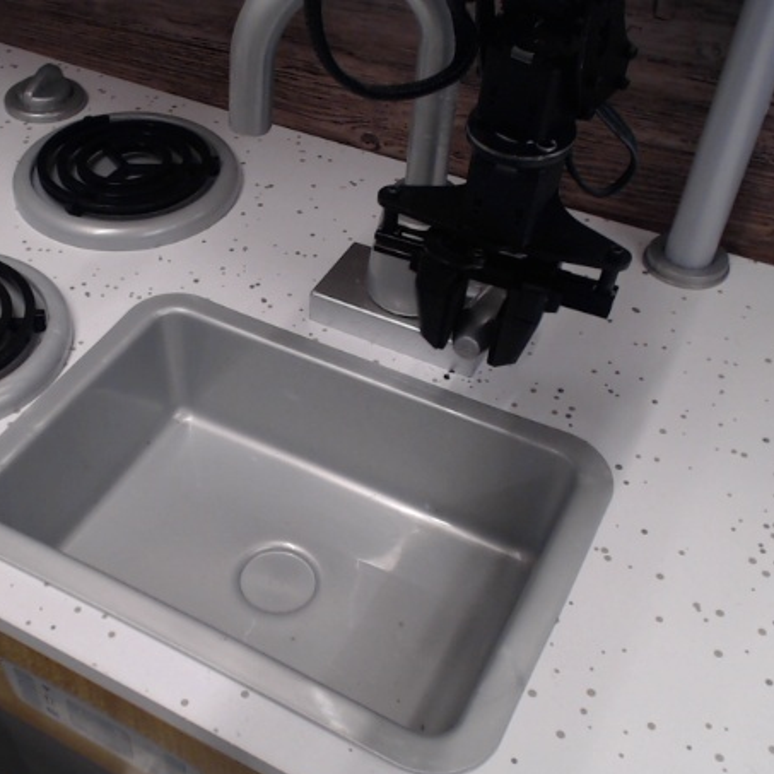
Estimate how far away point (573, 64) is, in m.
0.357
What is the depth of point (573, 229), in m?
0.416
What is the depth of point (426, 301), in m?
0.446
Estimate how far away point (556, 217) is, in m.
0.421
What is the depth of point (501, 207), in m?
0.400
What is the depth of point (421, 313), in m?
0.452
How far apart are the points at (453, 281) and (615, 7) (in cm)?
13.5
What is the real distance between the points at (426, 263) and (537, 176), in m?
0.063
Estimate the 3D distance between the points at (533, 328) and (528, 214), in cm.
5.4
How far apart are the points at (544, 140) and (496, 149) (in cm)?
1.7
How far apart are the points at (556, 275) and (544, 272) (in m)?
0.005
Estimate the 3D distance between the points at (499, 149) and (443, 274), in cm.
6.9
